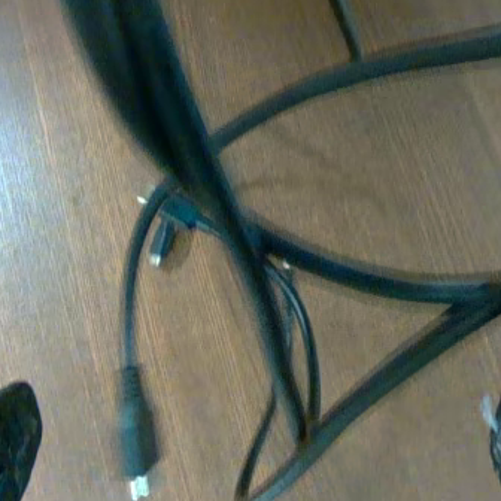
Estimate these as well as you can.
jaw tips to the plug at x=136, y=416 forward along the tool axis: 18 centimetres.
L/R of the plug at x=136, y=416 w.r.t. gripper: Left.
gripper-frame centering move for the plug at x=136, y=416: Left 9 centimetres, down 18 centimetres.
